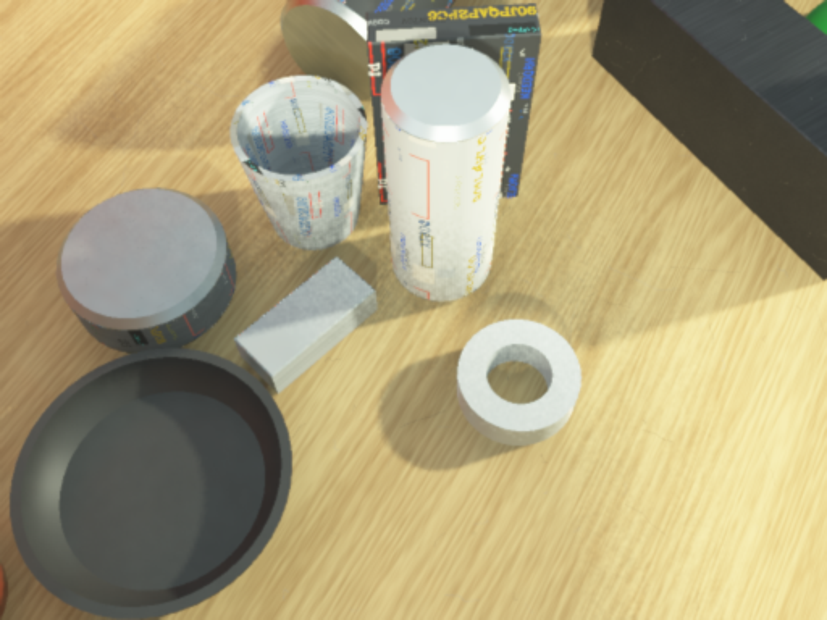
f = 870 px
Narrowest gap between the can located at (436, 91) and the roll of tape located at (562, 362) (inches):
1.1
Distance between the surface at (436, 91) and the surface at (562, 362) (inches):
5.7
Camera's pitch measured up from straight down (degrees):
30
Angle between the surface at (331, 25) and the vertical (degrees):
0
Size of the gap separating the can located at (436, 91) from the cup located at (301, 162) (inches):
0.7
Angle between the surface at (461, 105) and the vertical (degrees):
90
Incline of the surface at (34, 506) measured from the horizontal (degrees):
61
